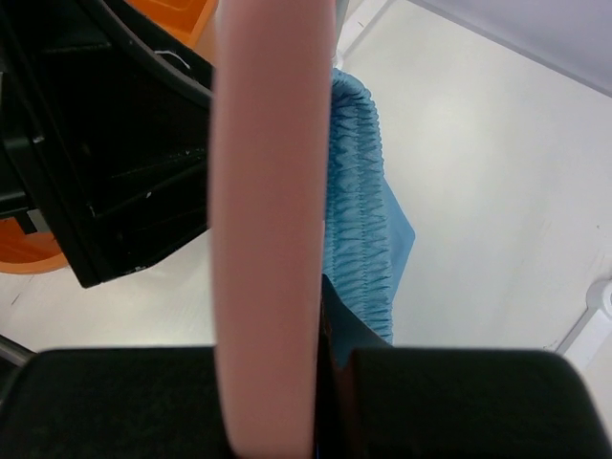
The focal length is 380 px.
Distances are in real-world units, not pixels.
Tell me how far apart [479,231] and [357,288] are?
1.350 ft

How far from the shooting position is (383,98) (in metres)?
0.554

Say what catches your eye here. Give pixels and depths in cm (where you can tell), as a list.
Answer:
- hanger (273,210)
- waistband (359,191): 17.9 cm

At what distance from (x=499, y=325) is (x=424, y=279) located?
0.117 metres

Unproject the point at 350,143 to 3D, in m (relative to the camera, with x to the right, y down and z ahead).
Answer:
(0.019, -0.043, 0.178)

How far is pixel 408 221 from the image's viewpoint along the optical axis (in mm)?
517

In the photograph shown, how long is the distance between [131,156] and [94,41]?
0.030 metres

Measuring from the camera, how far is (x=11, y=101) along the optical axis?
0.086 m

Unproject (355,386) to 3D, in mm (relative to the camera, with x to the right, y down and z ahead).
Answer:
(4, 13, 33)

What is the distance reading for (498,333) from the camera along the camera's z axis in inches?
19.46

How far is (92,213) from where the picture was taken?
4.04 inches

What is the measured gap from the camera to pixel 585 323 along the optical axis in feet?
1.607

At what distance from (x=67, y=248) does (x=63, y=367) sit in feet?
0.262

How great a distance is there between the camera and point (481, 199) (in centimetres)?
53.2

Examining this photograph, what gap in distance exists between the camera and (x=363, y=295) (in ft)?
0.565

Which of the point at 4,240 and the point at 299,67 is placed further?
the point at 4,240

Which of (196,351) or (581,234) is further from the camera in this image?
(581,234)

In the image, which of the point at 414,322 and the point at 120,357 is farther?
the point at 414,322
